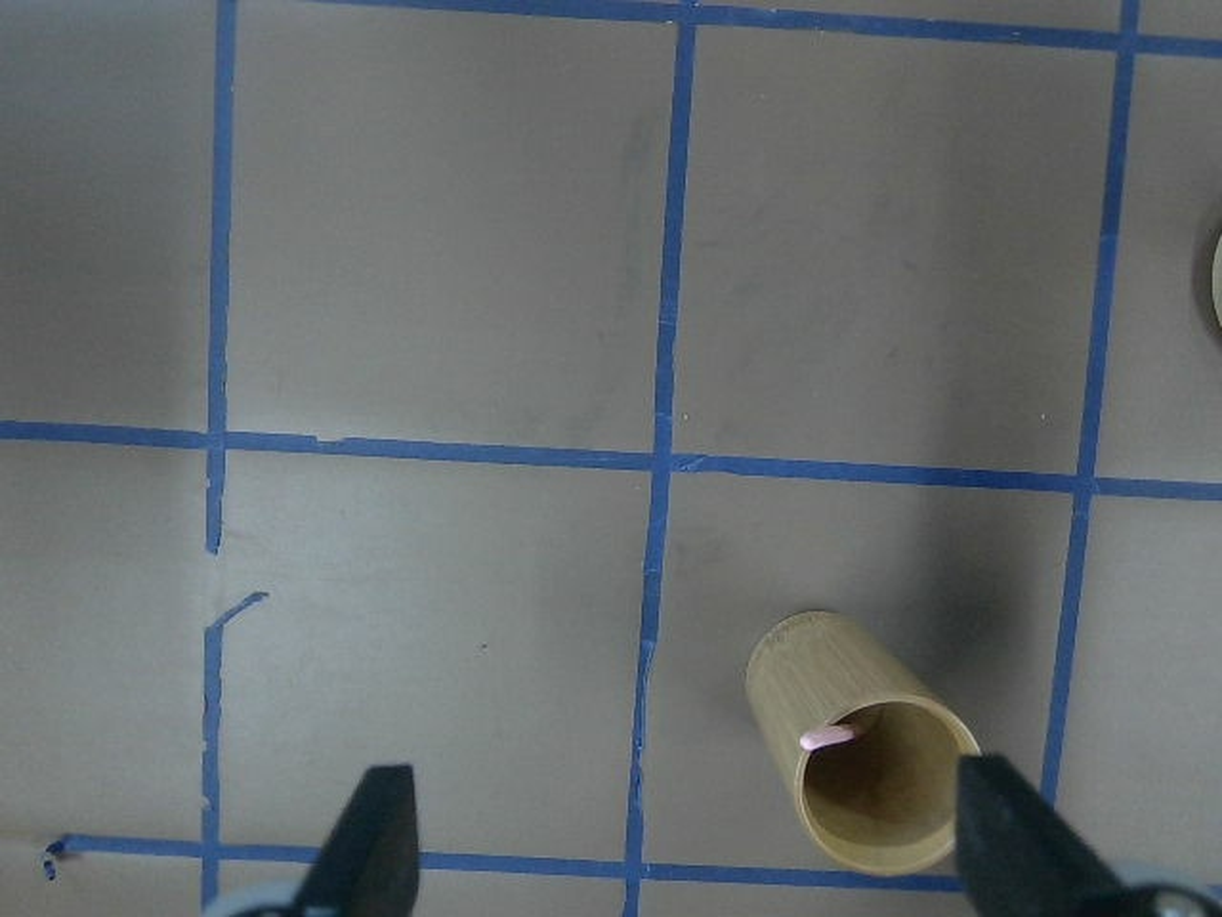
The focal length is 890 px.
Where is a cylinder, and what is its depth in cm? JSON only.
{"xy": [871, 793], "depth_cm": 44.6}
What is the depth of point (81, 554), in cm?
49.5
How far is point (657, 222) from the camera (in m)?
0.480
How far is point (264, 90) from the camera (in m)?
0.471
